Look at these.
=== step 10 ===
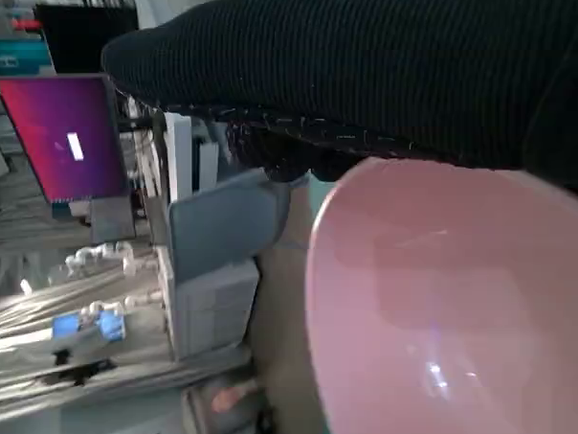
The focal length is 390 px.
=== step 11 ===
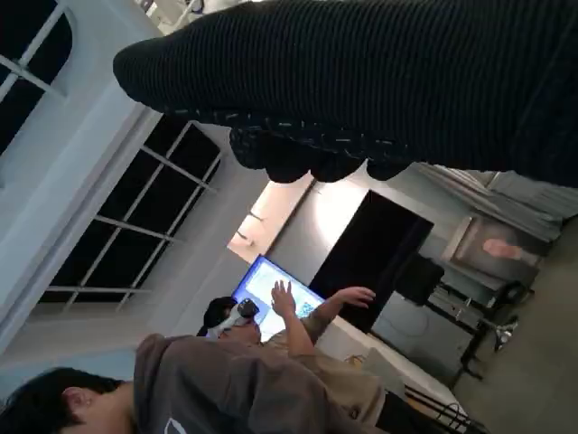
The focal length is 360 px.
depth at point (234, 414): 49.0 cm
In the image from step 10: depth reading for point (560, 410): 17.8 cm
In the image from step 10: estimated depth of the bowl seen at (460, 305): 21.8 cm
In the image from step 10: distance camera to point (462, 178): 17.3 cm
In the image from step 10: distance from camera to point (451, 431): 21.4 cm
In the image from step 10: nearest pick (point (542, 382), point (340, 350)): Point (542, 382)
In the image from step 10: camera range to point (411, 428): 22.1 cm
